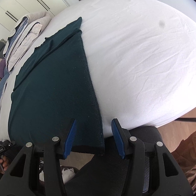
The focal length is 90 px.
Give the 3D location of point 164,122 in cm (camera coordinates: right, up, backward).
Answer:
(11.0, -4.0, -12.1)

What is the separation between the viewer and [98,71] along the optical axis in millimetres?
174

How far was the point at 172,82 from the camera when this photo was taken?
0.106 m

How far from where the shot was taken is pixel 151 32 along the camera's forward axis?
5.88 inches

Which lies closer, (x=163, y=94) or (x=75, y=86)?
(x=163, y=94)

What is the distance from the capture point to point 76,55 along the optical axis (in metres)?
0.207

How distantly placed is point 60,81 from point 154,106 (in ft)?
0.633

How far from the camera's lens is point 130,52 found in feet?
0.511

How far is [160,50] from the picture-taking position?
0.129 meters

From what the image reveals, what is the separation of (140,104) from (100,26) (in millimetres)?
269

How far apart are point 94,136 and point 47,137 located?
11.8cm

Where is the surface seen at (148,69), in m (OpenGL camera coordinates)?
(0.082, 0.046, -0.132)

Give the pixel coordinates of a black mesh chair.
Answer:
(146, 136)

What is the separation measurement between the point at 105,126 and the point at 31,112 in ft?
0.728

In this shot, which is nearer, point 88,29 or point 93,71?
point 93,71

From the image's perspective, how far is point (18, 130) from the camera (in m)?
0.236

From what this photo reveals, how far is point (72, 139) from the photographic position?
3.58 inches

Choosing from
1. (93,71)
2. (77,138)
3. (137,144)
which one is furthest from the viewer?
(93,71)
